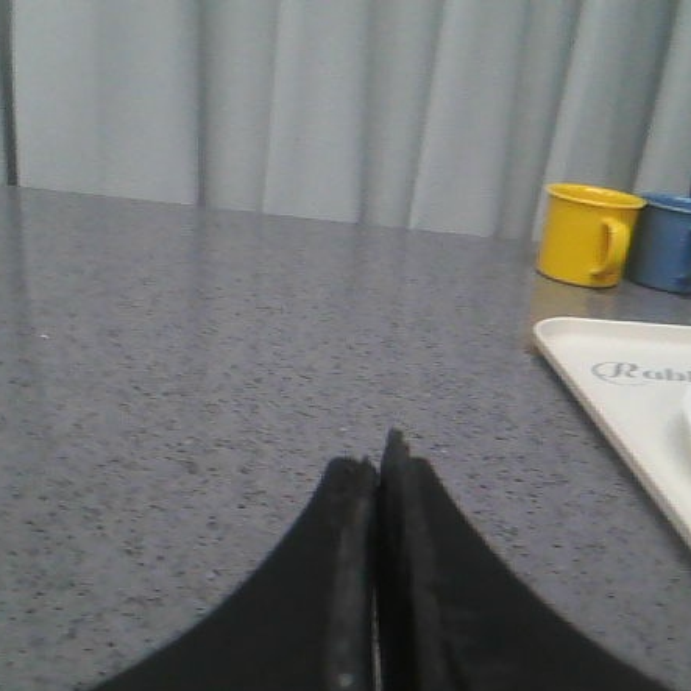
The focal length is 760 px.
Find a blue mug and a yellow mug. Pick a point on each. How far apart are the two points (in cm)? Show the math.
Blue mug: pixel (680, 230), depth ≈ 58.8 cm
Yellow mug: pixel (590, 219), depth ≈ 57.1 cm
Difference in the image plane ≈ 7.3 cm
Depth difference = 58.8 - 57.1 = 1.7 cm
Straight-line distance = √(difference in the image plane² + depth difference²) = √(7.3² + 1.7²) = 7.5 cm
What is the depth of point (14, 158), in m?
0.666
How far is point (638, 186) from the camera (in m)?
0.722
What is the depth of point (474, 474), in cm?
31.0
